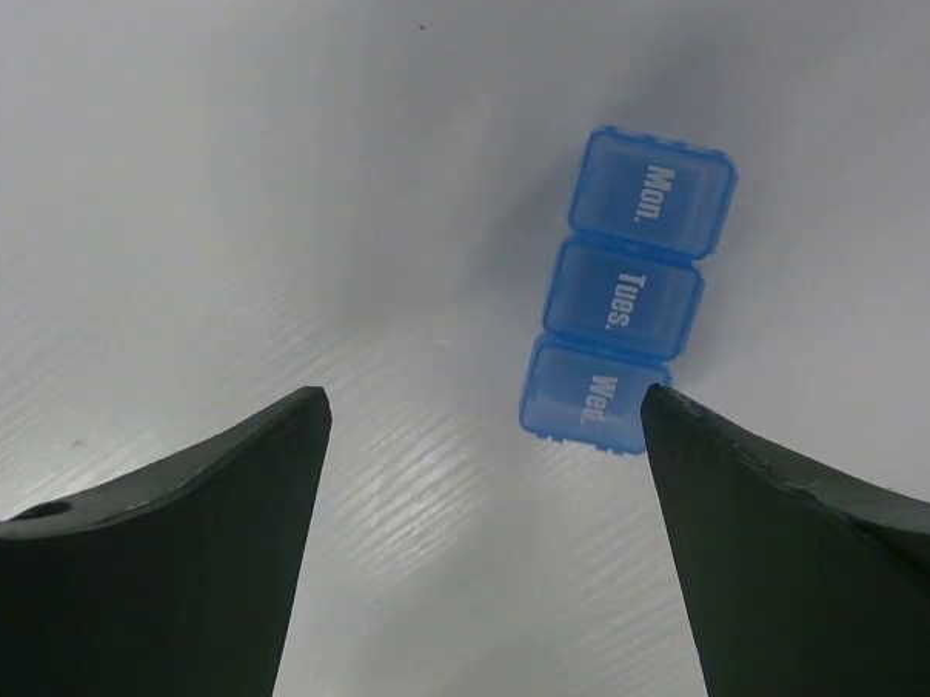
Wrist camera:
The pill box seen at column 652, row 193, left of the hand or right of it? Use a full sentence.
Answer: In the photo, the pill box seen at column 652, row 193 is found to the right of the gripper.
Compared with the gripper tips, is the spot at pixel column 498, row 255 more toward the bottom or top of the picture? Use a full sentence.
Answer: The spot at pixel column 498, row 255 is closer to the top edge than the gripper tips.
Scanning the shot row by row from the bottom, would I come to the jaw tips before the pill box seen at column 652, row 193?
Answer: Yes.
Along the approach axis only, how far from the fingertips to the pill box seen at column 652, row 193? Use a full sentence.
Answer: The forward distance from the fingertips along the gripper's pointing direction to the pill box seen at column 652, row 193 is 2 inches.
